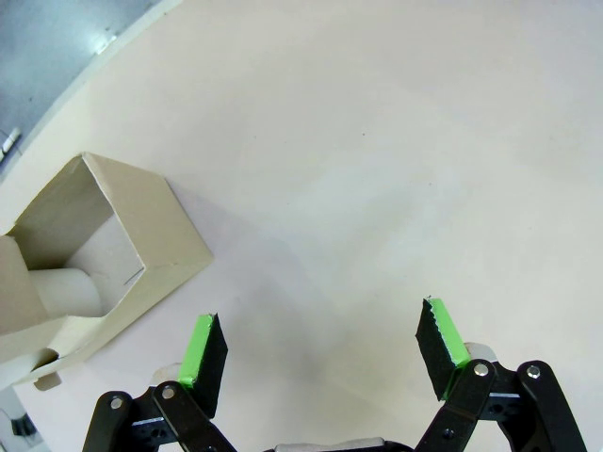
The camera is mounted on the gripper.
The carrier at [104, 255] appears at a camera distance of 26.4 centimetres.
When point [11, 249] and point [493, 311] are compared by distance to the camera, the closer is point [11, 249].
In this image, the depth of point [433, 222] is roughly 23.0 centimetres.
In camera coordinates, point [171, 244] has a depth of 20.4 centimetres.
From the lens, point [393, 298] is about 23.1 centimetres away.
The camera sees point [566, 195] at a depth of 21.5 centimetres.
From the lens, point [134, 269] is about 25.9 centimetres away.
